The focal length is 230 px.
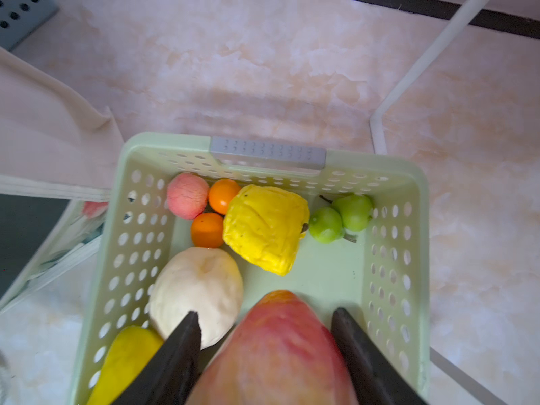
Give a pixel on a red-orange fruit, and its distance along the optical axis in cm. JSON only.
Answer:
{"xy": [277, 353], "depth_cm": 6.9}

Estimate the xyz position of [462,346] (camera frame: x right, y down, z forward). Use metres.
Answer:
(0.171, 0.119, 0.210)

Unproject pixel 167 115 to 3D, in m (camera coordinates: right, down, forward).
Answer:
(-0.116, -0.092, 0.250)

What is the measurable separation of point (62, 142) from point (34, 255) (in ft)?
0.27

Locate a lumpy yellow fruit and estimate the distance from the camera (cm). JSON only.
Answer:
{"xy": [265, 228], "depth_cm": 16.7}

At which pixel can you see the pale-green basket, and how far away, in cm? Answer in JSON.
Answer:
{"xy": [421, 217], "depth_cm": 14.5}

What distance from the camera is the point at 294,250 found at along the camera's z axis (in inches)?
6.85

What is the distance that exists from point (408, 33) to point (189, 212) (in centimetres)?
29.1

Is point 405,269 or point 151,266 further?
point 151,266

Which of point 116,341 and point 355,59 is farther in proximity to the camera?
point 355,59

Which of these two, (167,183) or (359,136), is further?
(359,136)

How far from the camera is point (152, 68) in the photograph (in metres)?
0.26

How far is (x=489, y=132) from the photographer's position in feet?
0.74

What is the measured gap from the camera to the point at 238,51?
0.25 metres

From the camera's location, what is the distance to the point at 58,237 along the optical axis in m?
0.17

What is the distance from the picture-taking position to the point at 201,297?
6.33 inches

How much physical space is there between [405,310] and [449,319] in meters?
0.10

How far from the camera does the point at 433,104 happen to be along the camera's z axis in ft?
0.76

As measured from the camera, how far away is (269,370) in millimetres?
66

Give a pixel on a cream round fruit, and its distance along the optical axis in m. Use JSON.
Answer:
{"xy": [197, 291], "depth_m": 0.161}

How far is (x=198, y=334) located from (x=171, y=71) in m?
0.27
